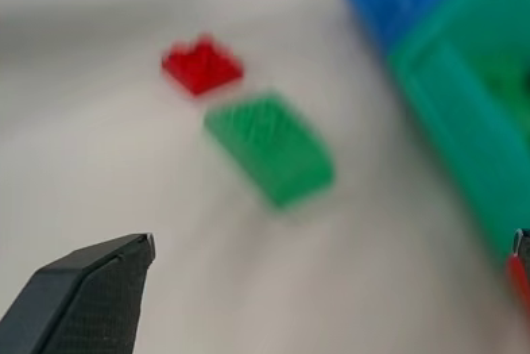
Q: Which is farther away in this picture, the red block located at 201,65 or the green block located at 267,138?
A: The red block
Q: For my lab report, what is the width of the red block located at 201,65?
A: 3.5cm
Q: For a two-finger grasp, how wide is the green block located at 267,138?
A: 3.6cm
